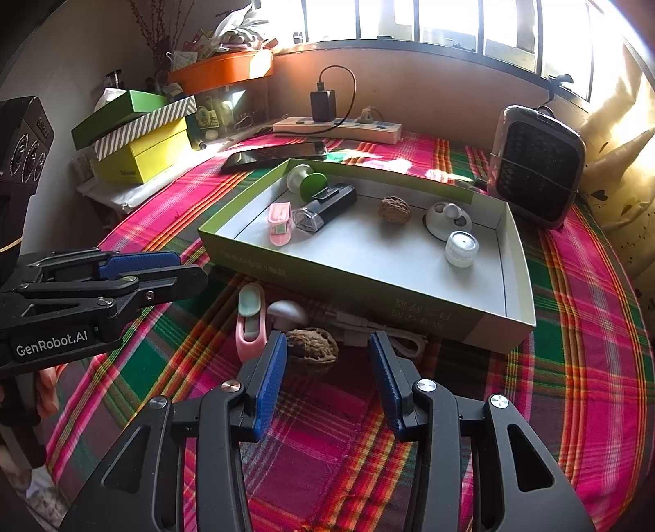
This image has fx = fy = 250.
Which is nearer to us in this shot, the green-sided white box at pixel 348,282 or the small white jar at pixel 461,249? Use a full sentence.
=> Of the small white jar at pixel 461,249 and the green-sided white box at pixel 348,282, the one nearer the lens is the green-sided white box.
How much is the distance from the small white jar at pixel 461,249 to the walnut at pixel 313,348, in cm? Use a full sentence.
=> The distance separating the small white jar at pixel 461,249 and the walnut at pixel 313,348 is roughly 13.4 centimetres.
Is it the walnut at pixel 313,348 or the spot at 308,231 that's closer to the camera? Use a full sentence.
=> The nearer to the camera, of the walnut at pixel 313,348 and the spot at 308,231, is the walnut at pixel 313,348.
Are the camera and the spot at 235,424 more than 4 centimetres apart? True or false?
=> true
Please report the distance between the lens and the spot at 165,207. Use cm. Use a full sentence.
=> The camera's distance to the spot at 165,207 comes out to 29.0 centimetres.
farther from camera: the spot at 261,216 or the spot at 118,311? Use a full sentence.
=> Of the spot at 261,216 and the spot at 118,311, the camera is farther from the spot at 261,216.
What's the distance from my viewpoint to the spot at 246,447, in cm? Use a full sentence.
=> From the viewpoint of this photo, the spot at 246,447 is 10.7 centimetres away.
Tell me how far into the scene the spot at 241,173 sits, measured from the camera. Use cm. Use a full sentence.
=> Along the camera's viewing axis, the spot at 241,173 is 32.8 centimetres out.
